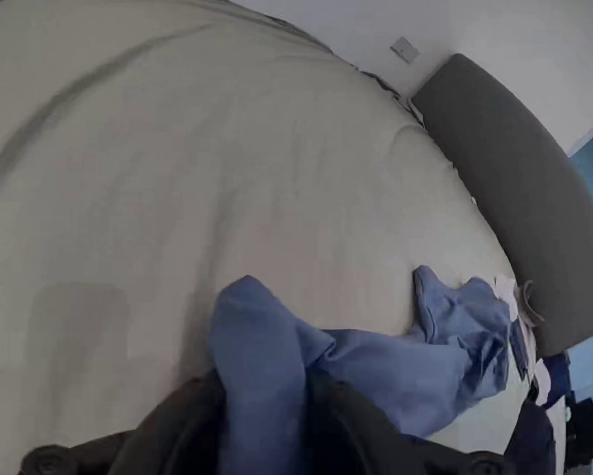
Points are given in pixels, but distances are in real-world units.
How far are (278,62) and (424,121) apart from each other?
46.27 inches

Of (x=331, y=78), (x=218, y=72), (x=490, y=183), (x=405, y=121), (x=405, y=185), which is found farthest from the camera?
(x=490, y=183)

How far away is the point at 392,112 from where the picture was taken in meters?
0.768

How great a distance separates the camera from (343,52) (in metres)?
1.070

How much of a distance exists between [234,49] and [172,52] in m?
0.135

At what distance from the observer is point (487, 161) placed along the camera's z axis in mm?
948

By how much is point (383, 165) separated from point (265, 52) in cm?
29.7

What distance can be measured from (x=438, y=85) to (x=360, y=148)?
1.316 metres

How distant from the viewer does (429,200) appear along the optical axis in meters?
0.437

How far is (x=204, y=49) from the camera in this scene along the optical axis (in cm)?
27.7

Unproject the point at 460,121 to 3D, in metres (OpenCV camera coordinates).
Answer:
(0.838, -0.598, 1.064)

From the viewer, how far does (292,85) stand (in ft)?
1.154

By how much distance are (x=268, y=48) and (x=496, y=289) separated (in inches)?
29.33

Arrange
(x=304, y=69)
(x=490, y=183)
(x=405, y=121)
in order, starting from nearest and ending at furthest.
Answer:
1. (x=304, y=69)
2. (x=405, y=121)
3. (x=490, y=183)

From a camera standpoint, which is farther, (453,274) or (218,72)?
(453,274)

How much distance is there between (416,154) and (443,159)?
439 mm

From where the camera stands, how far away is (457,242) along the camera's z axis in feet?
1.422

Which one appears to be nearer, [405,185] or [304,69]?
[405,185]

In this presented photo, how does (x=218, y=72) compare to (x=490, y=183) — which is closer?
(x=218, y=72)

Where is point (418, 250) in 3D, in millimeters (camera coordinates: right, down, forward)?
(150, 14, 295)

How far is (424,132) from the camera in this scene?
1.058 meters

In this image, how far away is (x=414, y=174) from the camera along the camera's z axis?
18.31 inches

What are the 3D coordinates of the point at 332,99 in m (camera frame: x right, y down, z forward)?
(0.068, -0.249, 0.423)
